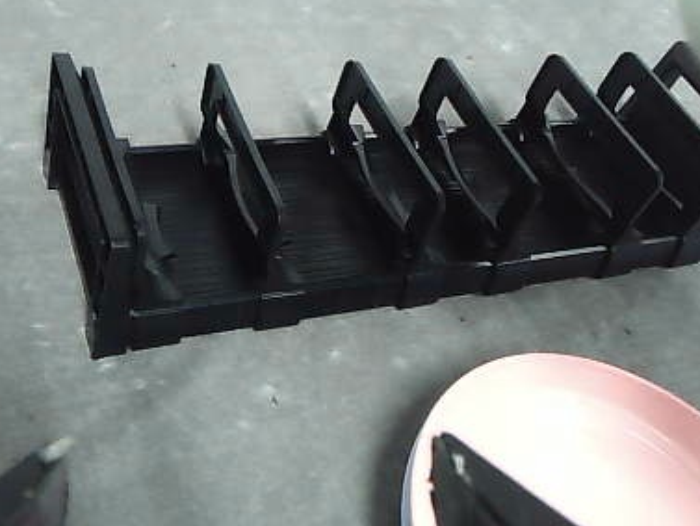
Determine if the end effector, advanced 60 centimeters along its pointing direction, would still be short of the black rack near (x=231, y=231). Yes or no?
No.
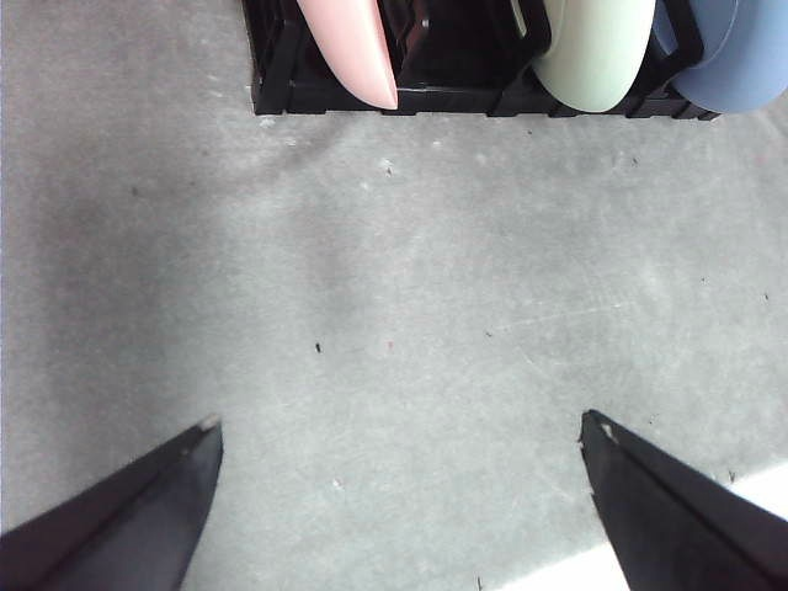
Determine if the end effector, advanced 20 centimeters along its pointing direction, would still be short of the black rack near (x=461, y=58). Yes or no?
Yes.
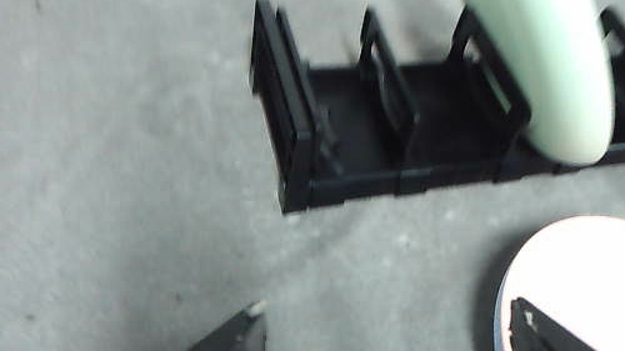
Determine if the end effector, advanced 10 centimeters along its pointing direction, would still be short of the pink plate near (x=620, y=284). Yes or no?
Yes.
